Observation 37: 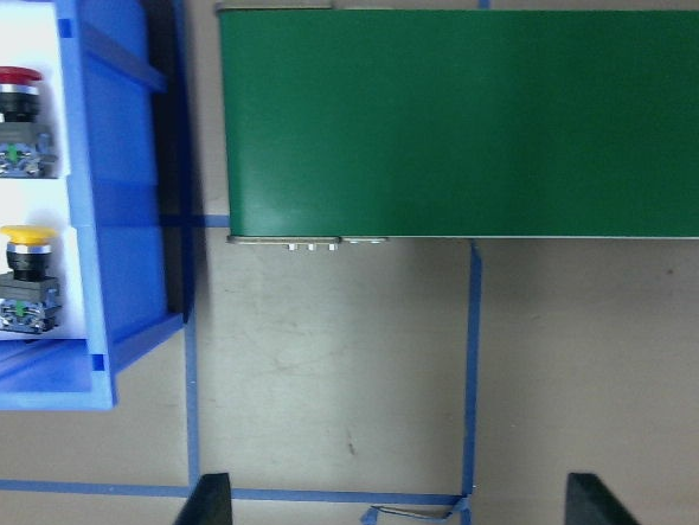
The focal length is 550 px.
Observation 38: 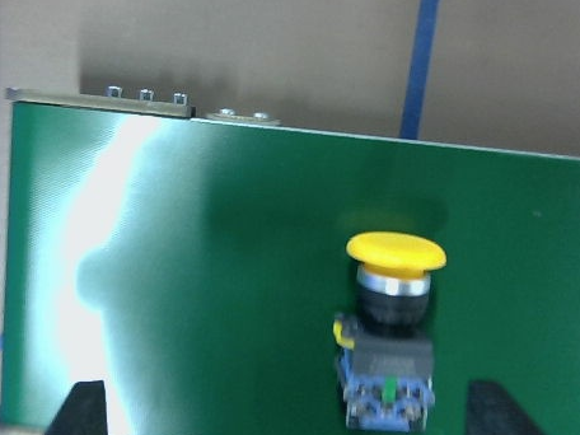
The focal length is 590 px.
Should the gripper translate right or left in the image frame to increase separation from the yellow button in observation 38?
left

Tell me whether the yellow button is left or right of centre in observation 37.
left

